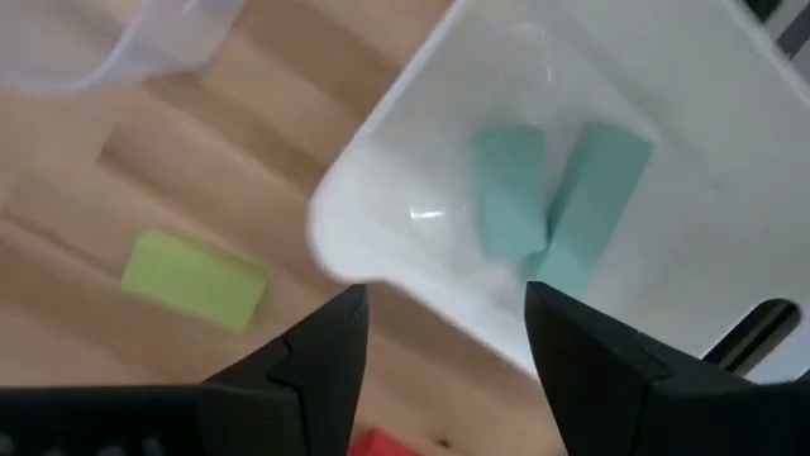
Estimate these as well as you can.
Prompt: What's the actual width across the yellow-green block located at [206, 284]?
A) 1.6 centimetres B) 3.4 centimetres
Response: B)

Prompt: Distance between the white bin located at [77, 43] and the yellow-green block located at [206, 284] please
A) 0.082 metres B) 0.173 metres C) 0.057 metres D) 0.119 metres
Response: D)

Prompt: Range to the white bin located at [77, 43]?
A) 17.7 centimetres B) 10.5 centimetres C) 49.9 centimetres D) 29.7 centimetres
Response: A)

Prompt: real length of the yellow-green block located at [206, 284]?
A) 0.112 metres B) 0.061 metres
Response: B)

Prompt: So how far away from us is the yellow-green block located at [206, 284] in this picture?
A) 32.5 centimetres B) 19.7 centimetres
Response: B)

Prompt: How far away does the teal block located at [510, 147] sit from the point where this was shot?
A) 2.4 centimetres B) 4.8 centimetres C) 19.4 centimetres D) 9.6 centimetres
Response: C)

